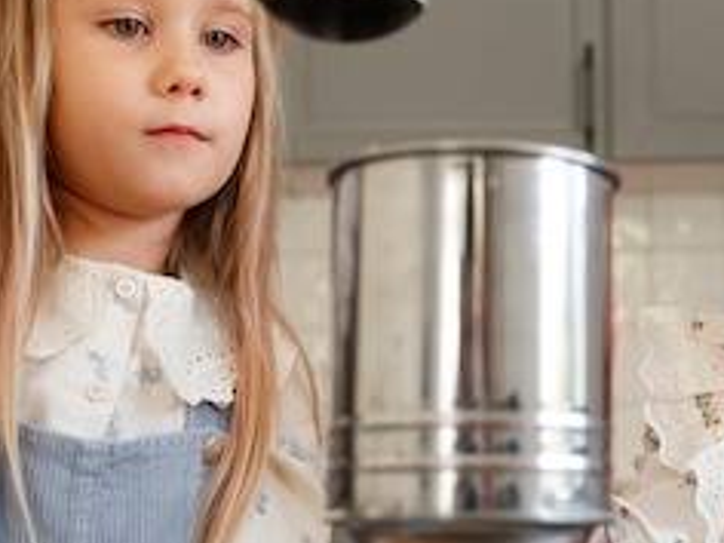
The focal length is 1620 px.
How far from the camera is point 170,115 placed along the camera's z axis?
2.78ft

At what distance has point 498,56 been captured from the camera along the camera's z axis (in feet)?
7.81

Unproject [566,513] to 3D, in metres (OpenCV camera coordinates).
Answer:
(0.05, 0.06, 0.40)

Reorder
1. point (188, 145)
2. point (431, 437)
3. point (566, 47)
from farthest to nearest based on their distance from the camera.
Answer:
point (566, 47), point (188, 145), point (431, 437)

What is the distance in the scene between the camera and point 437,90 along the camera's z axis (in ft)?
7.86

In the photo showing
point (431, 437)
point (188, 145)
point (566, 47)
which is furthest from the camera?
point (566, 47)

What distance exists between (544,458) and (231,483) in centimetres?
51

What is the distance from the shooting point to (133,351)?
90 cm

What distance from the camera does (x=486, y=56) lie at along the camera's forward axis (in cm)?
239

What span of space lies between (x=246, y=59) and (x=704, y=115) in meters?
1.56

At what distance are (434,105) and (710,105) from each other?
41 cm

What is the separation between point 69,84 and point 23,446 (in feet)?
0.62

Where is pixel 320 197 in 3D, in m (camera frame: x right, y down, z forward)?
(-0.07, -0.12, 2.70)

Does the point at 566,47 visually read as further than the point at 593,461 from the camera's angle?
Yes

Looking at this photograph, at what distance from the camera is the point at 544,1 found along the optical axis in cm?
238

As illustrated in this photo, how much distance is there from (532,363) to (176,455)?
51cm

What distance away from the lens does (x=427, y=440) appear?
0.39 m

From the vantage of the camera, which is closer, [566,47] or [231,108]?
[231,108]

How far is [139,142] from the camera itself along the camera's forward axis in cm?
86

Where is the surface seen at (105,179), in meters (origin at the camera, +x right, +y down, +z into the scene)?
(-0.13, -0.05, 0.89)

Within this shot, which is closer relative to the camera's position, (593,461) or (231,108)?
(593,461)

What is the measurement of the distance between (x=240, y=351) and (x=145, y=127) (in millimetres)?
141

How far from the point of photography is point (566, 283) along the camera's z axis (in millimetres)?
401
